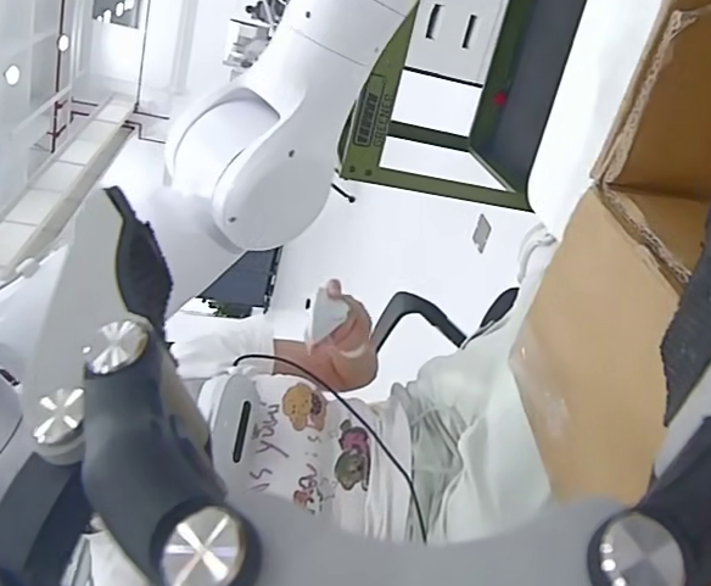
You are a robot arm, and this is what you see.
For the surface at 112,271 and the surface at 328,78, whose distance to the camera is larger? Answer in a sentence.
Answer: My answer is the surface at 328,78.
The surface at 178,540 — depth? Tell me briefly.
Answer: Somewhere near 0.067m.
The surface at 286,127 is how far from the camera? Answer in a sentence.
Answer: It's about 0.406m away.
